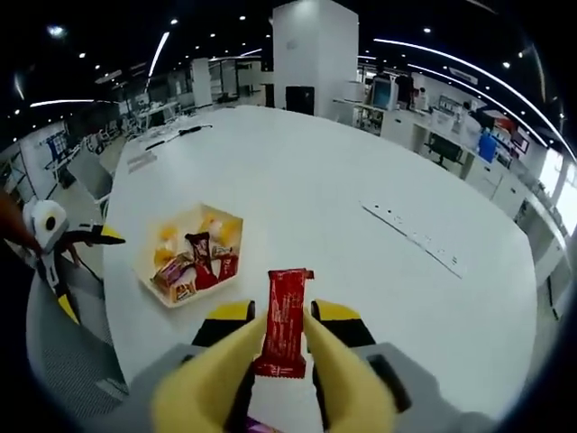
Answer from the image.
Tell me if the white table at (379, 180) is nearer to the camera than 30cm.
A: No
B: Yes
A
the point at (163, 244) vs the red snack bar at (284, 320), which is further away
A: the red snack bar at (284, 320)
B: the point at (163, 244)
B
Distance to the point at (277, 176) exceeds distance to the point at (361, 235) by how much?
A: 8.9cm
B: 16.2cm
B
